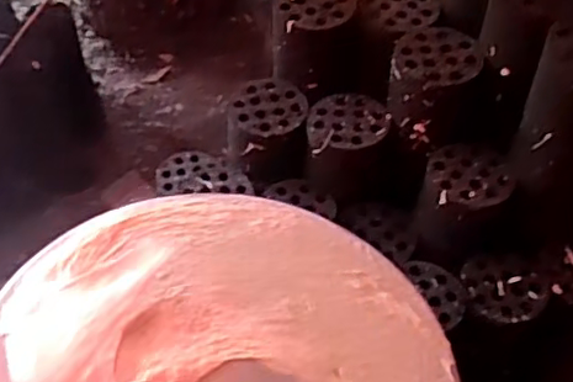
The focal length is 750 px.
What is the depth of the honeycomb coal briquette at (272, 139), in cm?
93.4
